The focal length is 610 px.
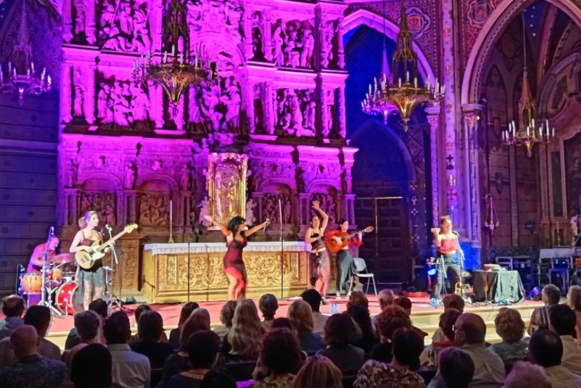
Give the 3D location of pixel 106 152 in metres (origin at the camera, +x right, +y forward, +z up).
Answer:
(-3.69, 12.26, 0.83)

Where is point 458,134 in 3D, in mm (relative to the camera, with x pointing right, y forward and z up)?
(4071, 14812, 1445)

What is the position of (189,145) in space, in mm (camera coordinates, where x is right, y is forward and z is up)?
(-2121, 12859, 1033)

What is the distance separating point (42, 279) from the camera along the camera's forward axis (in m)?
9.53

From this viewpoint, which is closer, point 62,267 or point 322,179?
point 62,267

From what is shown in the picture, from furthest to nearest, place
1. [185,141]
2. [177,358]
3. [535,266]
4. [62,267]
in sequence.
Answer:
[535,266] → [185,141] → [62,267] → [177,358]

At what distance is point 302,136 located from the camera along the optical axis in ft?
46.3

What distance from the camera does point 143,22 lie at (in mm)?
12891

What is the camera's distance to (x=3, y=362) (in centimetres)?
428

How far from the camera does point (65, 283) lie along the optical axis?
9.56m

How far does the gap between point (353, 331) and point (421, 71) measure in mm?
12038

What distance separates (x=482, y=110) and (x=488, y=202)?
235 cm

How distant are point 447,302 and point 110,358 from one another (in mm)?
3426

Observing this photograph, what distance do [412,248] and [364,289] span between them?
2.00m

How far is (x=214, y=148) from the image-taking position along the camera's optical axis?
492 inches

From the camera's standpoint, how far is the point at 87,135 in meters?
12.0

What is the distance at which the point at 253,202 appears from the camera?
13.2 m

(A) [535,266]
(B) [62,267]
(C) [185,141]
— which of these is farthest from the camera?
(A) [535,266]

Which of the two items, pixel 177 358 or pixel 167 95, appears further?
pixel 167 95

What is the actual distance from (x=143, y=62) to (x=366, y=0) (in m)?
6.64

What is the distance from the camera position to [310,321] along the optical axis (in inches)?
199

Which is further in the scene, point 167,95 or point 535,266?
point 535,266

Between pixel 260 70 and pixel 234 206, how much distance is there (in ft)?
10.6
